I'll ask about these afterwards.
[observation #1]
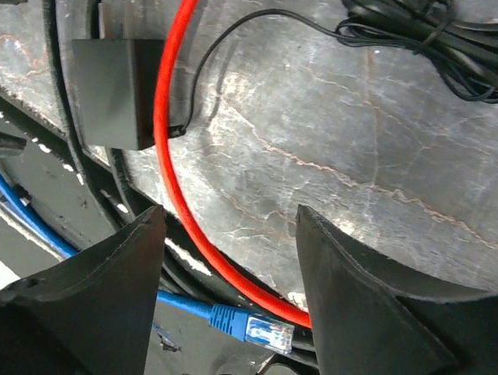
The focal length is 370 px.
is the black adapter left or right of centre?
left
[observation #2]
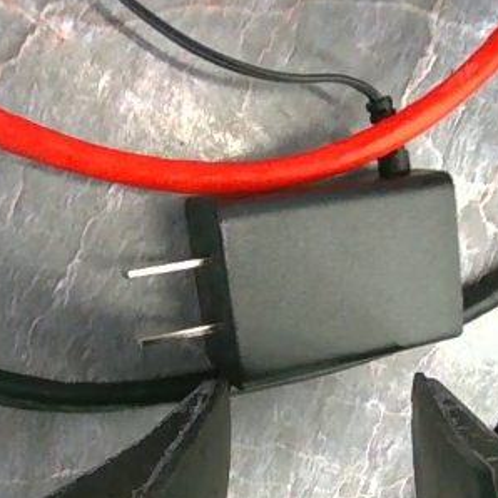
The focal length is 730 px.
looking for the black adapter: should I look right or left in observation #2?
right
